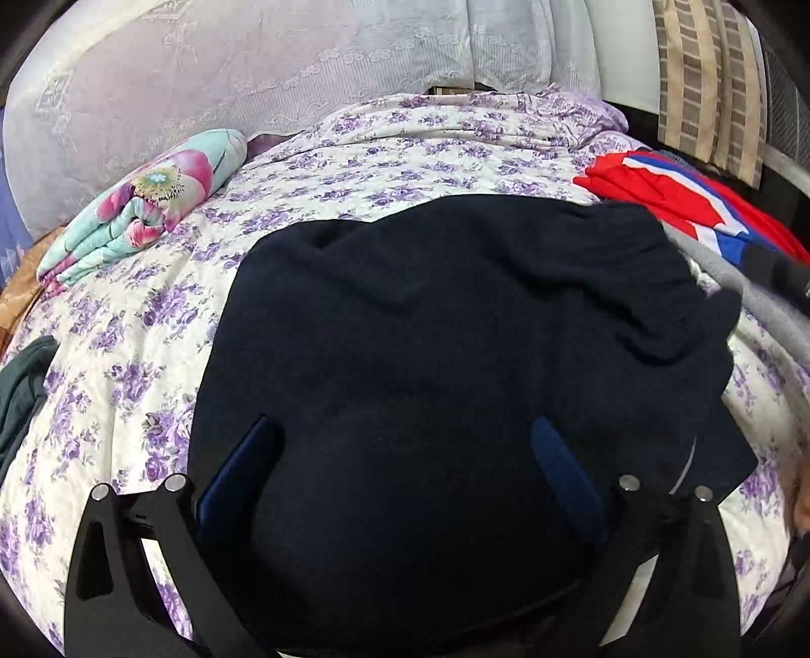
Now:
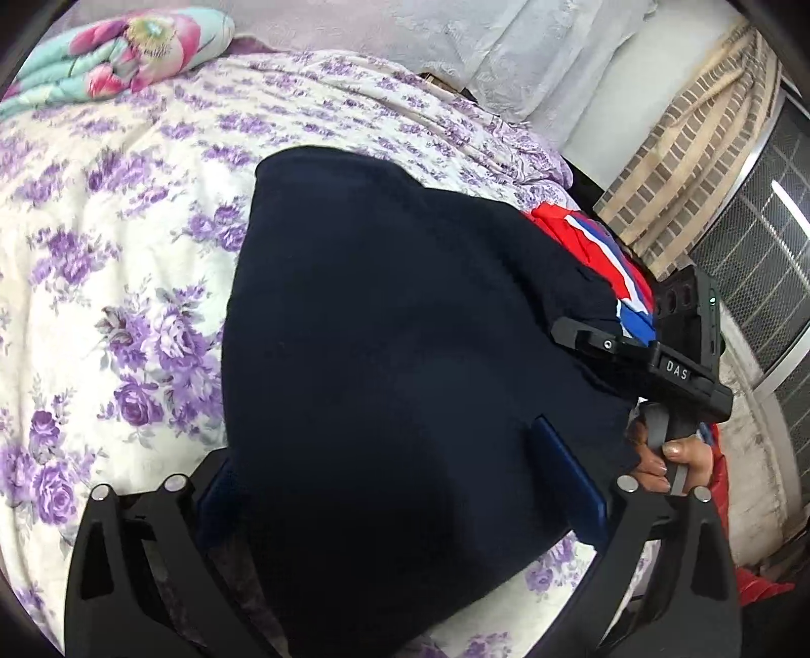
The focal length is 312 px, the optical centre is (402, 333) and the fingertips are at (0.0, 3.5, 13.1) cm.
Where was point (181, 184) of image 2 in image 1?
[206, 301]
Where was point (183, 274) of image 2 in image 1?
[201, 376]
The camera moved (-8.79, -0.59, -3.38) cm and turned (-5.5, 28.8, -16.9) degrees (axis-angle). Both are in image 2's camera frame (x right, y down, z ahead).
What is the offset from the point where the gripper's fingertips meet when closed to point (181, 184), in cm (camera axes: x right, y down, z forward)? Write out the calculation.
Match in image 1: (206, 301)
Lens distortion: large, but it has little effect on this depth
Corrected for the turn = (206, 301) rotated by (5.5, -28.8, 16.9) degrees = (-125, 101)
Shift in x = -125 - 181 = -306 px
Pixels from centre = -125 - 402 = -527 px
Depth = (focal length × move right - pixels from centre × move ahead) / shift = (312 × (-8.79) - (-527) × (-3.38)) / (-306) = (-2742.48 - 1781.26) / (-306) = -4523.74 / (-306) = 14.8 cm
Right of the camera ≈ -14.3 cm
Down from the camera ≈ -9.6 cm
From the fingertips = (right, down, depth) - fingertips = (-14.3, -9.6, 14.8) - (0.0, 3.5, 13.1) = (-14.3, -13.1, 1.7) cm
Between the fingers? no
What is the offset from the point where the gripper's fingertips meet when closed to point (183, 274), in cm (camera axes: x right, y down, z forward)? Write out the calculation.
Match in image 1: (201, 376)
Lens distortion: too large to triangulate
Estimated depth ≈ 12.0 cm
Right of the camera ≈ -10.4 cm
Down from the camera ≈ -2.8 cm
From the fingertips = (right, down, depth) - fingertips = (-10.4, -2.8, 12.0) - (0.0, 3.5, 13.1) = (-10.4, -6.3, -1.1) cm
Between the fingers? no
